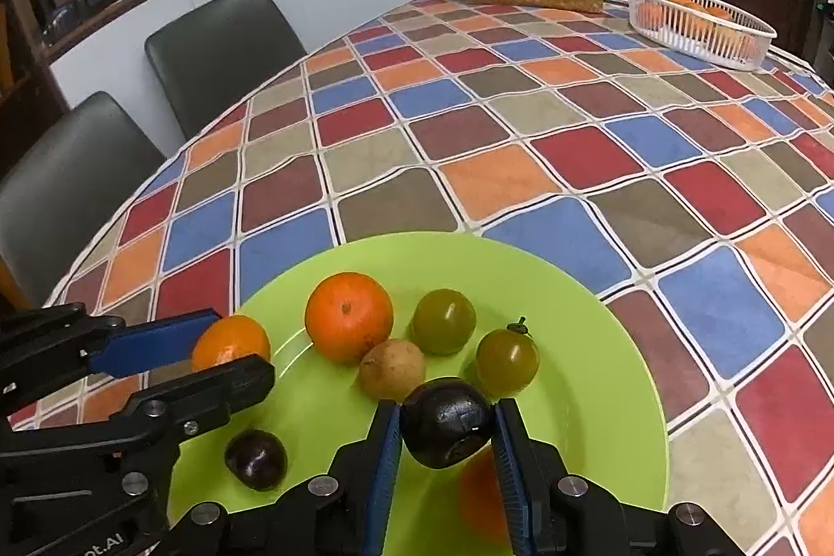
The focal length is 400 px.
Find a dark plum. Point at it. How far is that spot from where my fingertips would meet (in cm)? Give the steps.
Where the fingertips would meet: pixel (449, 413), depth ≈ 12.9 cm
Dark plum: pixel (448, 423), depth ≈ 11.1 cm
Ahead = object depth - fingertip depth = 11.1 - 12.9 = -1.8 cm
Right of the fingertips ≈ -0.1 cm
Down from the fingertips ≈ -0.2 cm
Distance = sqrt(ahead^2 + right^2 + down^2) = sqrt((-1.8)^2 + (-0.1)^2 + (-0.2)^2) = 1.8 cm
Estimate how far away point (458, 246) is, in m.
0.20
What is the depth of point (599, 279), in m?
0.21
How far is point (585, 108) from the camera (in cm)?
31.6
